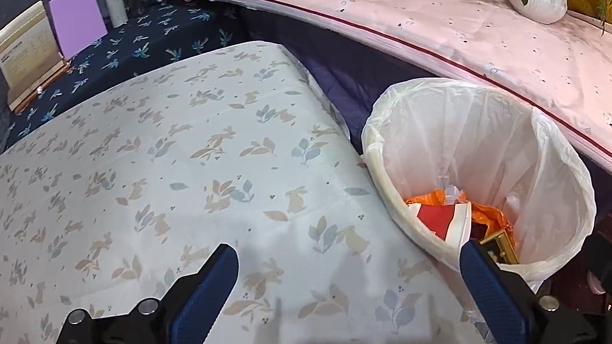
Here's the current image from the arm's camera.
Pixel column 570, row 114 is 26 millimetres above the tabletop.
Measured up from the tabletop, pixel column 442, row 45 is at 30 millimetres.
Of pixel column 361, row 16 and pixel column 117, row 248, pixel column 361, row 16 is higher.
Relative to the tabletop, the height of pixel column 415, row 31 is 34 millimetres.
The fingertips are 71 millimetres off the tabletop.
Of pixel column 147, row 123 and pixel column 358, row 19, pixel column 147, row 123 is lower.
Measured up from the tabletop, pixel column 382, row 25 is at 30 millimetres.
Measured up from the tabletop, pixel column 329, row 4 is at 37 millimetres.
